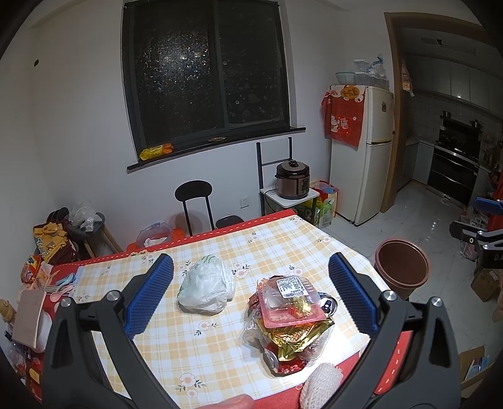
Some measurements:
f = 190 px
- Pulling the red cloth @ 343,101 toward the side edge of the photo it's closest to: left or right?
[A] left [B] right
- [B] right
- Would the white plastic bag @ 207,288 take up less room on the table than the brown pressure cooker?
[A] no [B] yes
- [B] yes
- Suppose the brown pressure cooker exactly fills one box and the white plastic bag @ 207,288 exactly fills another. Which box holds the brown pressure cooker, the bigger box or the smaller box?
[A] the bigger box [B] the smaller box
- [A] the bigger box
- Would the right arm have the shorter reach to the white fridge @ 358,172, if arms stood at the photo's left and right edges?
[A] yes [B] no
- [A] yes
